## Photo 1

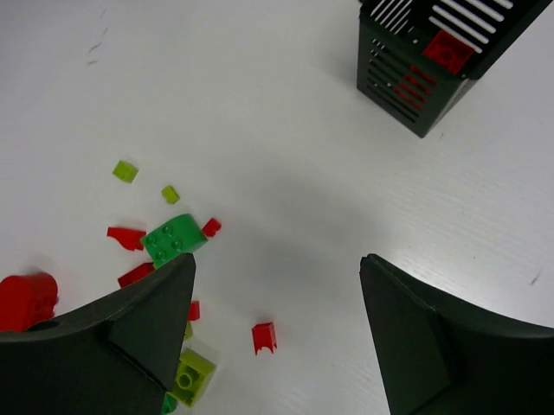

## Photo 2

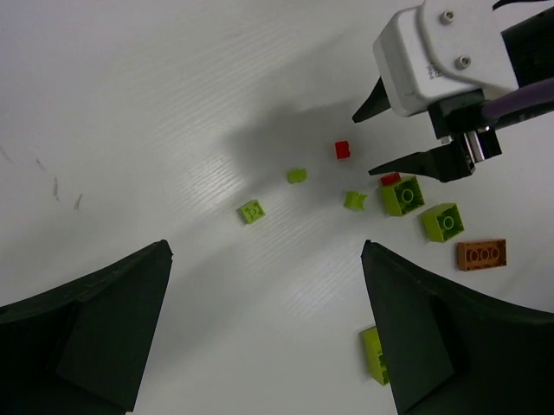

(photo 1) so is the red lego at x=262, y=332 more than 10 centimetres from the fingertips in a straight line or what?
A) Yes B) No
A)
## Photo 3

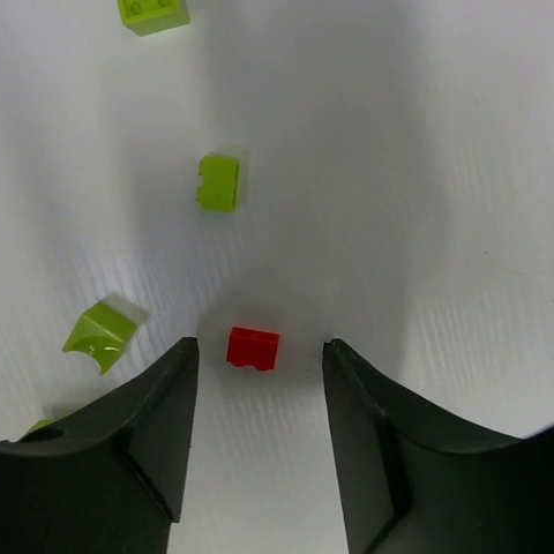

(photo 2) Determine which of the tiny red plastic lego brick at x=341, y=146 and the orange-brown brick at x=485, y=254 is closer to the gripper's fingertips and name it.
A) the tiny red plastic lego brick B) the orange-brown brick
A)
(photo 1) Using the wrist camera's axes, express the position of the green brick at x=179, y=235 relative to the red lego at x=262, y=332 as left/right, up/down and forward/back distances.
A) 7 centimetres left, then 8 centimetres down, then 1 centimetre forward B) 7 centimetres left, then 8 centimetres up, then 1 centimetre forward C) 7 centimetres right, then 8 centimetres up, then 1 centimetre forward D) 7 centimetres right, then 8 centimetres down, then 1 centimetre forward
B)
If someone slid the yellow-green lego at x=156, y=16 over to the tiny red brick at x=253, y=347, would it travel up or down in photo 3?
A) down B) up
A)
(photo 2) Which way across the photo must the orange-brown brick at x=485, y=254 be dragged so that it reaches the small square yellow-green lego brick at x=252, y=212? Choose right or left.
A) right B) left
B)
